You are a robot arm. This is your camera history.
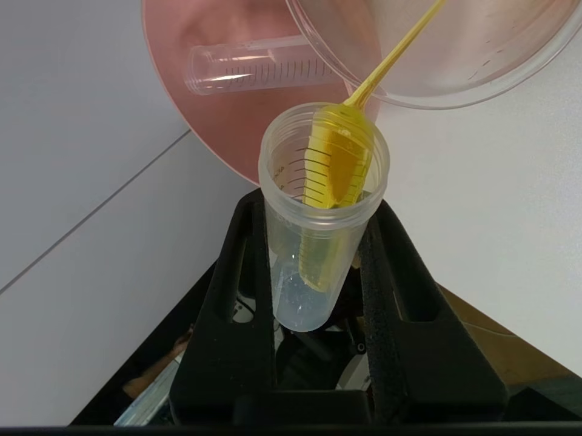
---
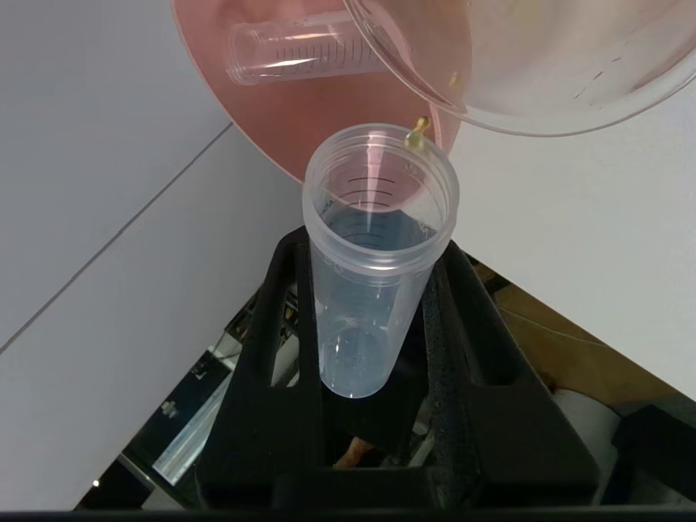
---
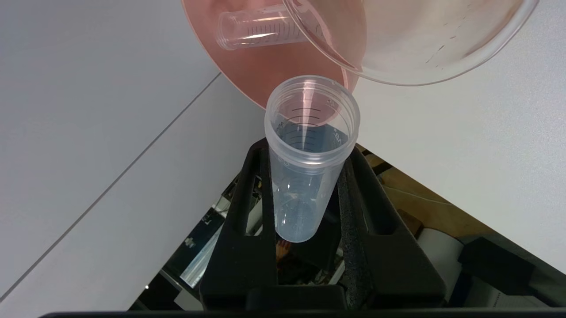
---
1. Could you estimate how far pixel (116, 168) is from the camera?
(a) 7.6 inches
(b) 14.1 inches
b
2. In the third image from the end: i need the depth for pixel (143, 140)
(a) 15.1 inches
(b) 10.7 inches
a
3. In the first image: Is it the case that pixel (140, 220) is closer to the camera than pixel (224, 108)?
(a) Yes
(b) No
b
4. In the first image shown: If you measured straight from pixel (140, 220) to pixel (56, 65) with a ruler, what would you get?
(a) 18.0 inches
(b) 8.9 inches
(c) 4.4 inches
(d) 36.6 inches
b
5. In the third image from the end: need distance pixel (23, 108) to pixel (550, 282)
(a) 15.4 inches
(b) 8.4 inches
a
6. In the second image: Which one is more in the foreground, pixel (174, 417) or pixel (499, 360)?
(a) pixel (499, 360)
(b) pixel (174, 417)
a
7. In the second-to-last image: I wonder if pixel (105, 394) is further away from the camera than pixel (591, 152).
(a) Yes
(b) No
a
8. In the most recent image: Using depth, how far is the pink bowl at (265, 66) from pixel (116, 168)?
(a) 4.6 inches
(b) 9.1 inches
b
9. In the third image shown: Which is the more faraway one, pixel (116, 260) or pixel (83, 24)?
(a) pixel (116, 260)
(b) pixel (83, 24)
a
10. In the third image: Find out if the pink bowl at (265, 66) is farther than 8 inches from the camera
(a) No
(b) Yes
b
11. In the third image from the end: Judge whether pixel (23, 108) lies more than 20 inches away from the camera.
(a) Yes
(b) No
b
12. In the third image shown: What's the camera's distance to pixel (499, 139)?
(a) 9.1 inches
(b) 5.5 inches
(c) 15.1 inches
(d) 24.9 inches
a
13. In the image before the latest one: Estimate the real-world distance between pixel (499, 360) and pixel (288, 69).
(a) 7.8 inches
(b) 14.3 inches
a
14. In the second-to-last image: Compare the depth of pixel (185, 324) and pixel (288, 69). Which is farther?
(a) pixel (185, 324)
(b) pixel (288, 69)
a
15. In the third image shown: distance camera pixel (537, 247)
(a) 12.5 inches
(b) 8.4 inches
a
